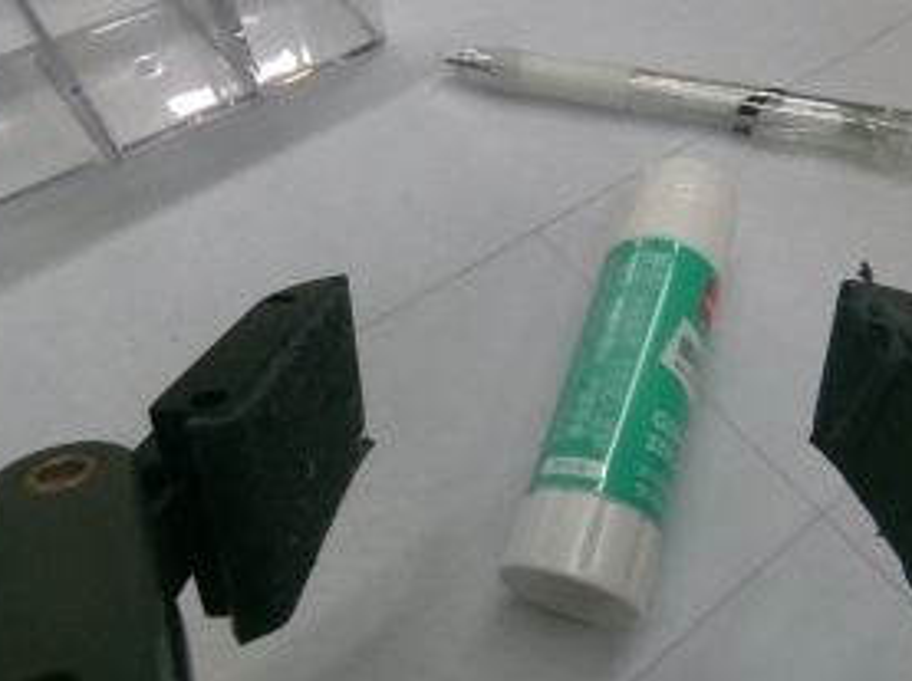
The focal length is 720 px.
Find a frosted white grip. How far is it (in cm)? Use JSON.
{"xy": [587, 83], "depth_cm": 19.4}
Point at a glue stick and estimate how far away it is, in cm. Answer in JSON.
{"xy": [581, 567], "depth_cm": 11.4}
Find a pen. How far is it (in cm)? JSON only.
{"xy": [910, 139], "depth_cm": 19.4}
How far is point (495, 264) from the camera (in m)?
0.17
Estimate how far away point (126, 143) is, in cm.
18.4
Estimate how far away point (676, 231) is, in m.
0.14
